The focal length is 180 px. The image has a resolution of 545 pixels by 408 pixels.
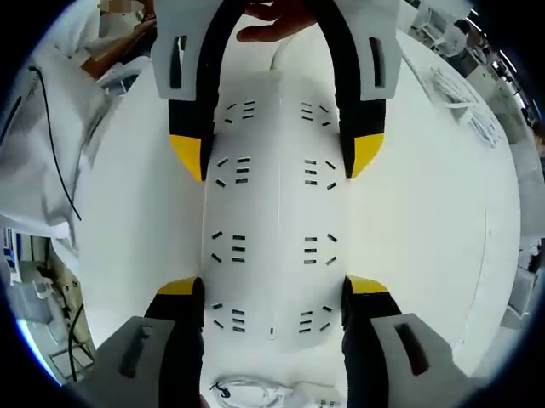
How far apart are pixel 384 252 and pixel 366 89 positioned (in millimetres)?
120

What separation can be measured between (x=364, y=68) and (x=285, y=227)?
3.62 inches

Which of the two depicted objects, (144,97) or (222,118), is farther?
(144,97)

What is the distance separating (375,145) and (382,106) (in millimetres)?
26

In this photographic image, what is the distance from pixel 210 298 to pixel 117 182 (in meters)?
0.150

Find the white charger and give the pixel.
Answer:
[319, 395]

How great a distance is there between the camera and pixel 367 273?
0.120 m

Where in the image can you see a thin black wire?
[54,153]

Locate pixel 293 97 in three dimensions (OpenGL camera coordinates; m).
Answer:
(0.016, 0.077, -0.114)

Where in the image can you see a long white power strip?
(272, 195)

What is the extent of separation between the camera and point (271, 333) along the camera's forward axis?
0.087 metres

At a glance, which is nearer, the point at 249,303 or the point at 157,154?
the point at 249,303

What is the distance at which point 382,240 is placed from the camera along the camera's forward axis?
0.124 metres

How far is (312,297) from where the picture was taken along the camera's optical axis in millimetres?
95

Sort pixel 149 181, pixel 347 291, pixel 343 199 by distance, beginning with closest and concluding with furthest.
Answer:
pixel 347 291 < pixel 343 199 < pixel 149 181

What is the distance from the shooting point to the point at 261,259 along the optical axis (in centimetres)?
9.5

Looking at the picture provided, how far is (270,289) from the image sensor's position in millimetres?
92

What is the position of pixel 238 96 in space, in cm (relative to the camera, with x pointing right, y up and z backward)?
(-2.5, 8.2, -11.9)

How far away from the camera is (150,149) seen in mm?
138

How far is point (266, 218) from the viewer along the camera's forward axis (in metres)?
0.099
